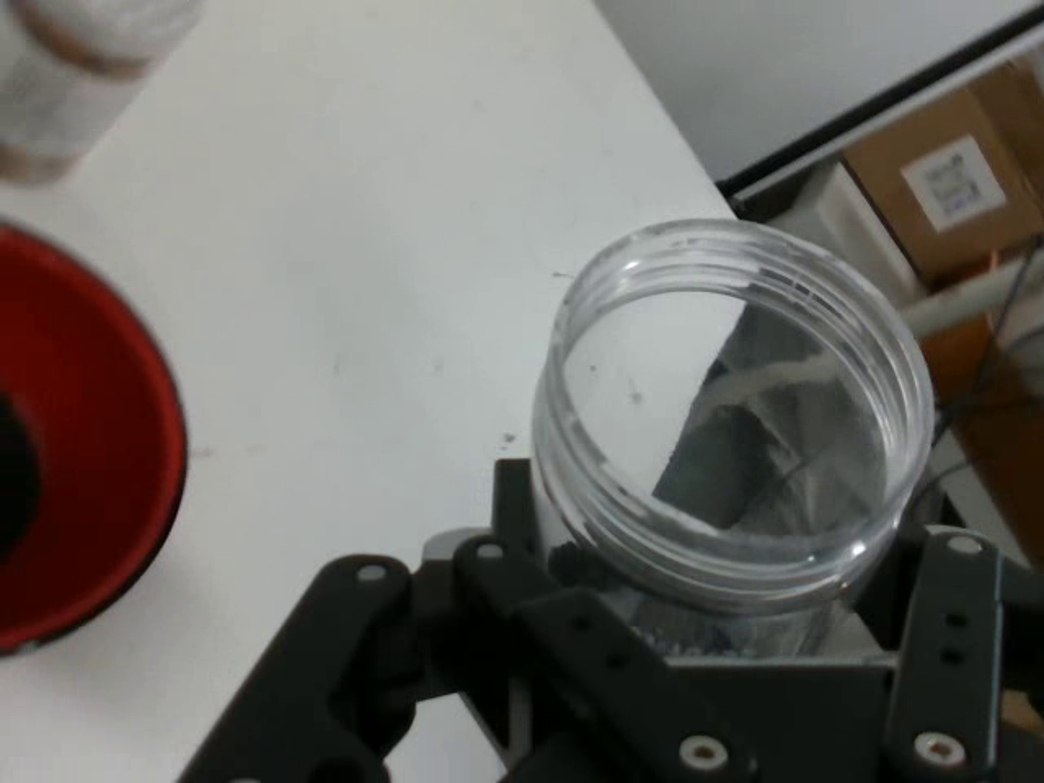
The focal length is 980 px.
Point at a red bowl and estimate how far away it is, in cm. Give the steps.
Location: (82, 459)
Edges: (93, 274), (93, 617)
Size in the image = 617 - 274 = 343 px
True size ≈ 12.5 cm
Distance from the camera = focal length × true size / size in the image = 980 × 12.5 / 343 = 35.7 cm
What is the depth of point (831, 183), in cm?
127.6
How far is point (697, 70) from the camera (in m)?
1.204
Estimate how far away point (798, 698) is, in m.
0.113
